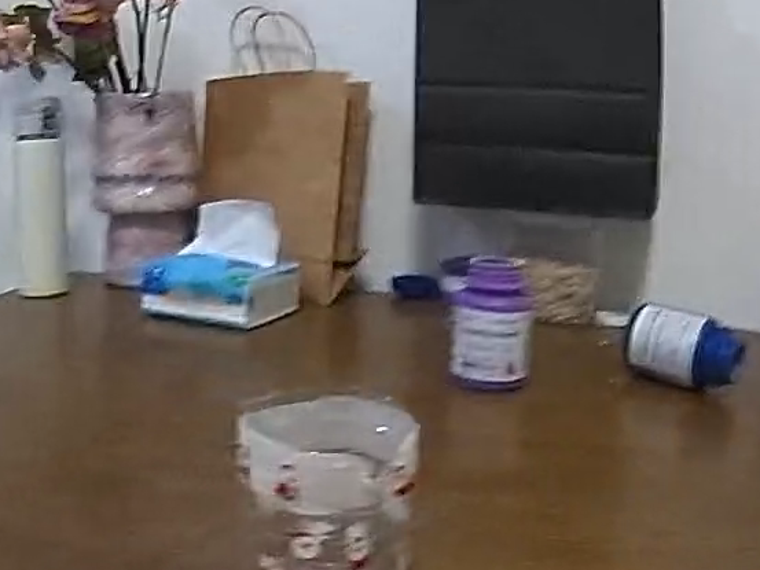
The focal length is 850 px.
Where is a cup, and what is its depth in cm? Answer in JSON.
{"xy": [326, 469], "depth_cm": 31.0}
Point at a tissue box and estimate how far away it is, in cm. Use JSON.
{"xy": [257, 295], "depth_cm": 81.4}
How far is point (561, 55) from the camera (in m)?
0.762
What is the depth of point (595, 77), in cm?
75.5
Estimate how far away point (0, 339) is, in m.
0.775
